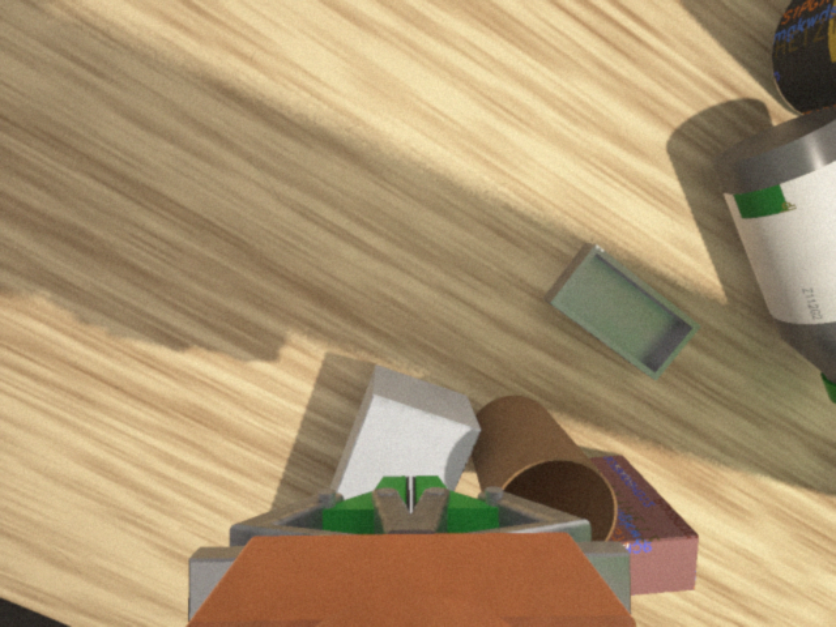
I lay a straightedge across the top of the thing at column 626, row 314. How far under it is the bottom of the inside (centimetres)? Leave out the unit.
1.0
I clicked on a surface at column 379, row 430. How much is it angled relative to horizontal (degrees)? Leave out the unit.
0
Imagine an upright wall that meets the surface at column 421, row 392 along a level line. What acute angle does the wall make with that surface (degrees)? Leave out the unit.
0
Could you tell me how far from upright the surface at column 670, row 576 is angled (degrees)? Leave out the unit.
90
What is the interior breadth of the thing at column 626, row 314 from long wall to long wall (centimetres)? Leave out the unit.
3.0
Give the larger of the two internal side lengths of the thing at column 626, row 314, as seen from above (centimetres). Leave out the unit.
6.6
